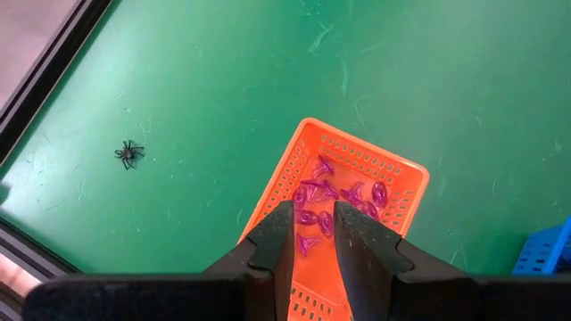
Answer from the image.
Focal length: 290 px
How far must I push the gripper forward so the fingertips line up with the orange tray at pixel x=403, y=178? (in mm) Approx. 132 millimeters
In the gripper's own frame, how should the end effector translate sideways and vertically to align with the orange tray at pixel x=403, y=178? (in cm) 8.9 centimeters right and 4.2 centimeters down
